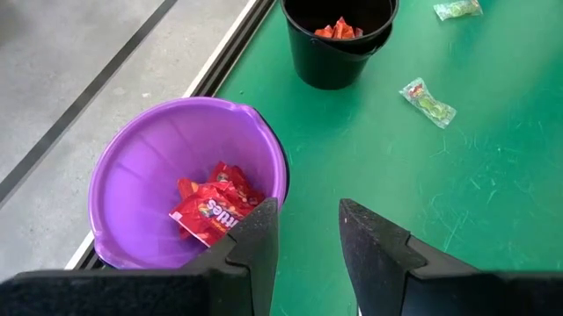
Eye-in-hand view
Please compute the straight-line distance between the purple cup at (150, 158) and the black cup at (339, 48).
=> Close to 24.5 centimeters.
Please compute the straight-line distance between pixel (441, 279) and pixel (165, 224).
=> Close to 31.7 centimeters.
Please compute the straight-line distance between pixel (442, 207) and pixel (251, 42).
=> Close to 38.4 centimeters.
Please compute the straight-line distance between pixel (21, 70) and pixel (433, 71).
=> Close to 206.8 centimeters.
